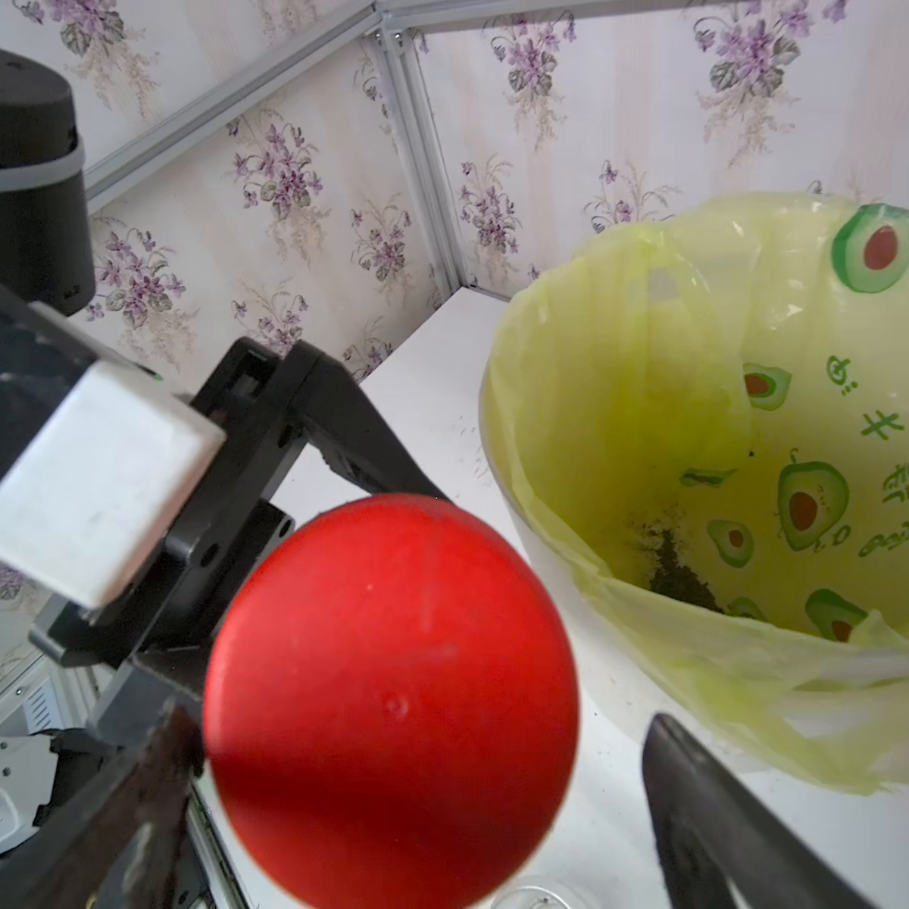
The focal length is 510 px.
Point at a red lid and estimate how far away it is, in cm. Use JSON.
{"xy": [394, 689], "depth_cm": 8.5}
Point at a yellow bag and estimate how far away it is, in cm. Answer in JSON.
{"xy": [803, 383], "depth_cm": 33.9}
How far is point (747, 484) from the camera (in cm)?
41.2
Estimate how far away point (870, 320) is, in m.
0.295
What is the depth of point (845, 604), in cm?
30.5
